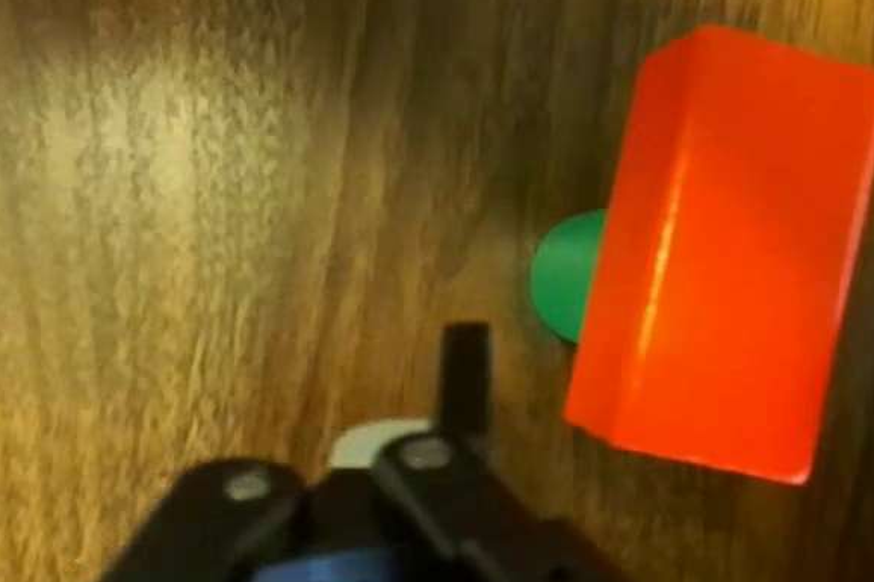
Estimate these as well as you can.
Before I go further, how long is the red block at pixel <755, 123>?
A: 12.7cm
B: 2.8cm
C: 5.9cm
C
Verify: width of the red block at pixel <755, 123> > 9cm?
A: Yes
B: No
B
